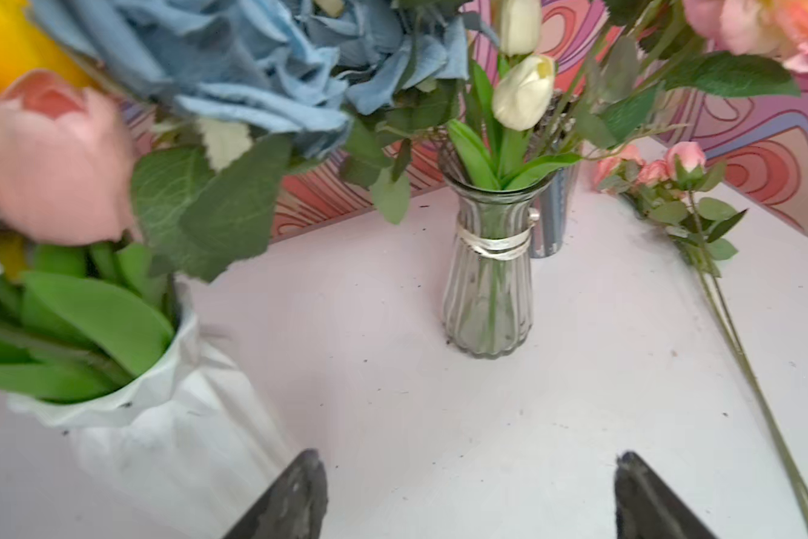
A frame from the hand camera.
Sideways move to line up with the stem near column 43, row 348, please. 14.8 centimetres left, approximately.
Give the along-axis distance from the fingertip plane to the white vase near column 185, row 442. Approx. 6.0 centimetres.
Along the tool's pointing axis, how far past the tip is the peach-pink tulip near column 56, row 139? Roughly 3.8 centimetres.
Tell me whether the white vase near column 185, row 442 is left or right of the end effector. Should be left.
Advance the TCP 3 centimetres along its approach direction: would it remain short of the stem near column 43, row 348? Yes.
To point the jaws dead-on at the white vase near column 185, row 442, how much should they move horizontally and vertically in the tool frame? It's 12.3 centimetres left and 6.6 centimetres down in the gripper's frame.
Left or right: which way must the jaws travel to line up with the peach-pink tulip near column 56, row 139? Left!
